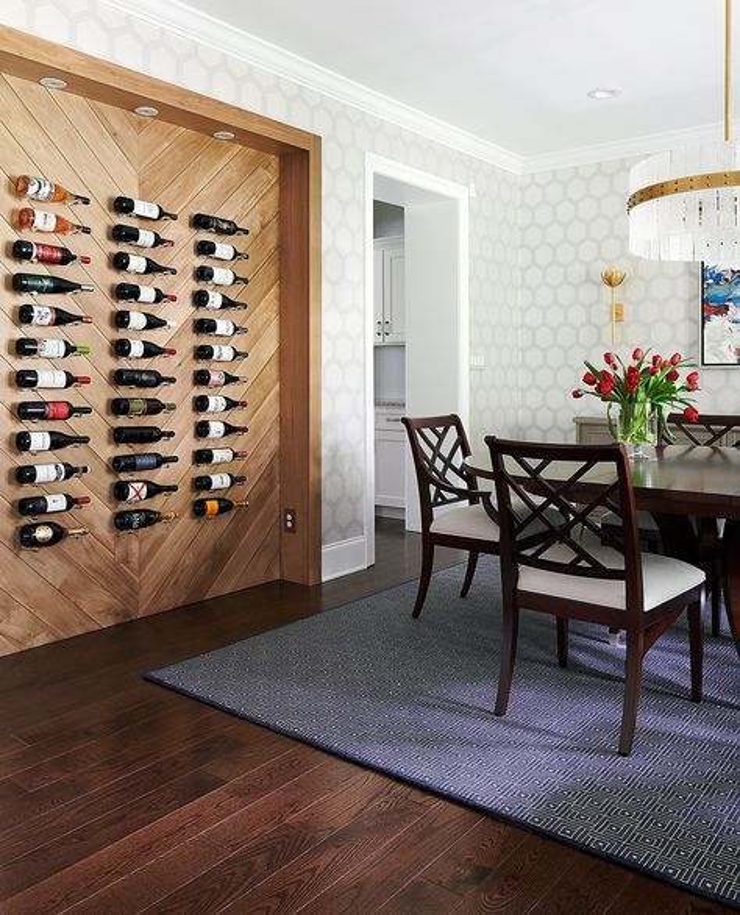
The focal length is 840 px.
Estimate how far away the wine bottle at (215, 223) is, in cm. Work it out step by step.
Edges: (189, 219), (249, 232)
Actual size: about 29.0 cm
Size in pixels = sqrt((249 - 189)^2 + (232 - 219)^2) = 61 px
Distance from the camera = focal length * actual size / size in pixels = 840 * 29.0 / 61 = 399.3 cm
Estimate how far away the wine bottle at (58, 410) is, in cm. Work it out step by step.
Edges: (15, 410), (91, 410)
Actual size: about 30.1 cm
Size in pixels = 91 - 15 = 76 px
Distance from the camera = focal length * actual size / size in pixels = 840 * 30.1 / 76 = 332.7 cm
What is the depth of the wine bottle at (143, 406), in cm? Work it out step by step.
Edges: (109, 407), (175, 408)
Actual size: about 29.0 cm
Size in pixels = sqrt((175 - 109)^2 + (408 - 407)^2) = 66 px
Distance from the camera = focal length * actual size / size in pixels = 840 * 29.0 / 66 = 369.1 cm
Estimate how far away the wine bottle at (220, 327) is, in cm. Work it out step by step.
Edges: (192, 325), (247, 330)
Actual size: about 26.1 cm
Size in pixels = sqrt((247 - 192)^2 + (330 - 325)^2) = 55 px
Distance from the camera = focal length * actual size / size in pixels = 840 * 26.1 / 55 = 398.6 cm
